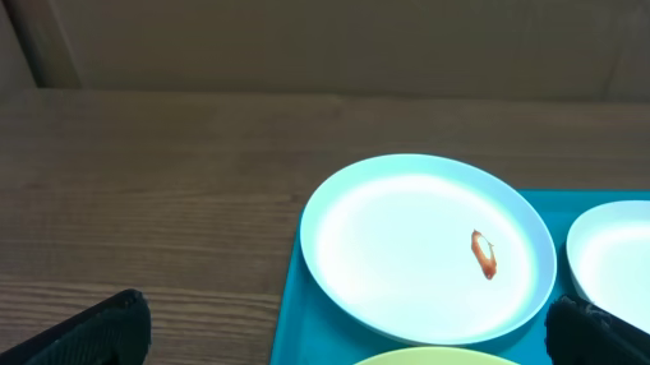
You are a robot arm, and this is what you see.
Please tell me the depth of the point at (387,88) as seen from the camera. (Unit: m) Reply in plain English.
It's 0.599 meters away.
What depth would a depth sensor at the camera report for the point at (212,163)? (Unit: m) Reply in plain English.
That's 0.456 meters.
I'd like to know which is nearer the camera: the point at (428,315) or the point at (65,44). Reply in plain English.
It's the point at (428,315).
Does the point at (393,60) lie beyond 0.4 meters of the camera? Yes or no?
yes
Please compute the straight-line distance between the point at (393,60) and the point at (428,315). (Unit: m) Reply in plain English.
It's about 0.398 meters.
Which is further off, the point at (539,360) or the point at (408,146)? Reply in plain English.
The point at (408,146) is deeper.
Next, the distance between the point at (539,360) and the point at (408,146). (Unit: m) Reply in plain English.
Estimated: 0.274 meters.
